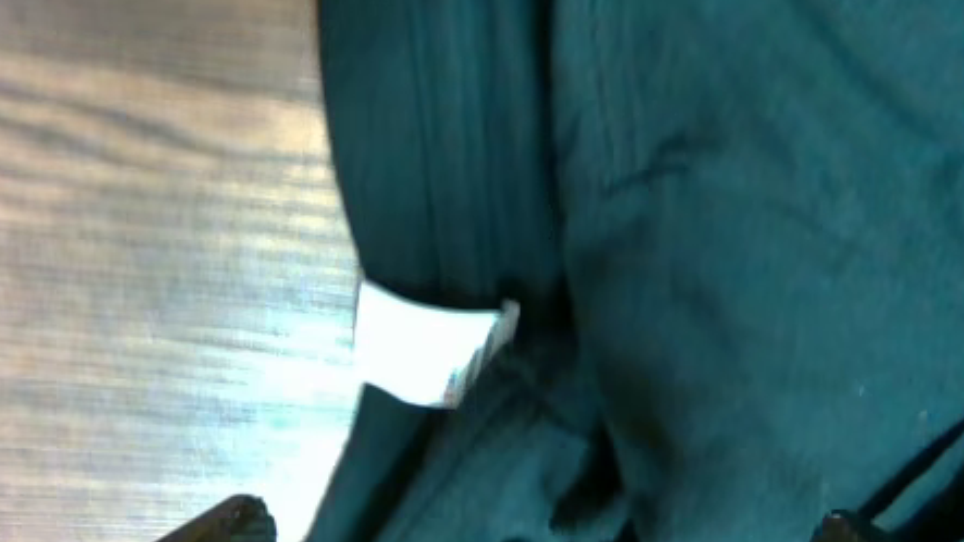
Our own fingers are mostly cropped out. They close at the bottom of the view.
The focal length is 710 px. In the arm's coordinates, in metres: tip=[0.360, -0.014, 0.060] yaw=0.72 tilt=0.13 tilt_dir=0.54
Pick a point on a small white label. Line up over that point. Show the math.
Small white label: pixel (425, 347)
Where the gripper would land: (502, 296)
Error right in the image ≈ -0.017 m
Error up in the image ≈ -0.012 m
Image right, in the arm's axes = (cos(yaw), sin(yaw)) = (cos(0.72), sin(0.72)) = (0.752, 0.659)
Image up, in the arm's axes = (-sin(yaw), cos(yaw)) = (-0.659, 0.752)
Move = error right × image right + error up × image up = -0.017 × (0.752, 0.659) + (-0.012) × (-0.659, 0.752) = (-0.005, -0.020) m
Goal = tip + move = (0.360, -0.014) + (-0.005, -0.020) = (0.355, -0.034) m
Distance to move = √((-0.005)² + (-0.020)²) = 0.021 m
Lined up to begin with (within 0.02 m)? 0.021 ≥ 0.02, so no
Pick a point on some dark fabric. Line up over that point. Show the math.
Dark fabric: pixel (812, 133)
Where the gripper would land: (502, 296)
Error right in the image ≈ 0.063 m
Error up in the image ≈ 0.035 m
Image right, in the arm's axes = (cos(yaw), sin(yaw)) = (cos(0.72), sin(0.72)) = (0.752, 0.659)
Image up, in the arm's axes = (-sin(yaw), cos(yaw)) = (-0.659, 0.752)
Move = error right × image right + error up × image up = 0.063 × (0.752, 0.659) + 0.035 × (-0.659, 0.752) = (0.024, 0.068) m
Goal = tip + move = (0.360, -0.014) + (0.024, 0.068) = (0.384, 0.054) m
Distance to move = √(0.024² + 0.068²) = 0.072 m
Lined up to begin with (within 0.02 m)? 0.072 ≥ 0.02, so no
